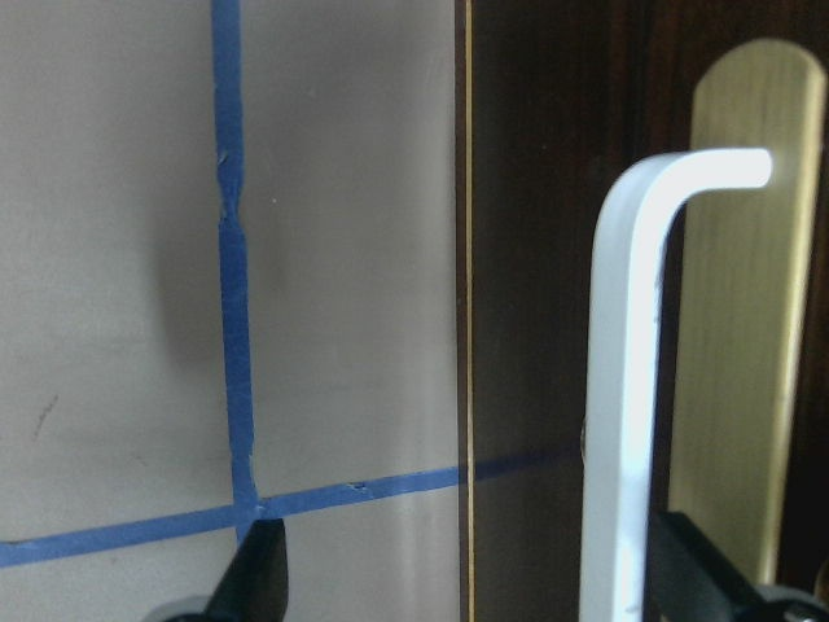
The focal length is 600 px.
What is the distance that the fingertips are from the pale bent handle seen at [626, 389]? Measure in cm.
~6.4 cm.

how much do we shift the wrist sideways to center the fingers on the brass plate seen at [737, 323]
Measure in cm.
5.4 cm right.

